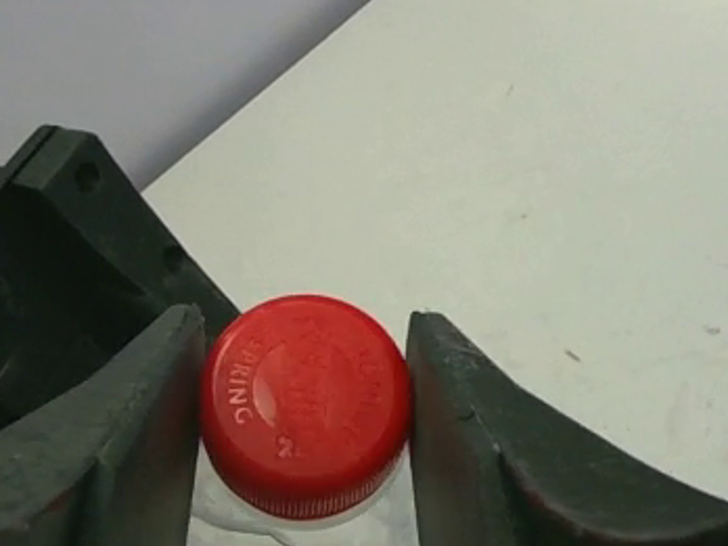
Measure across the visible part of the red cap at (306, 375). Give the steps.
Real size ≈ 3.1 cm
Endpoints: (306, 296), (306, 517)
Apparent size = 517 - 296 = 221 px
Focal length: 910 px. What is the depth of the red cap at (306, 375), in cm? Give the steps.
Distance from the camera = focal length * real size / apparent size = 910 * 3.1 / 221 = 12.8 cm
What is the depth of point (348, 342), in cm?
12.9
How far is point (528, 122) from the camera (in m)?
0.75
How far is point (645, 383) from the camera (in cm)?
59.3
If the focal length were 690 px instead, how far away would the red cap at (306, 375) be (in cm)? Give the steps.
Distance from the camera = focal length * real size / apparent size = 690 * 3.1 / 221 = 9.7 cm
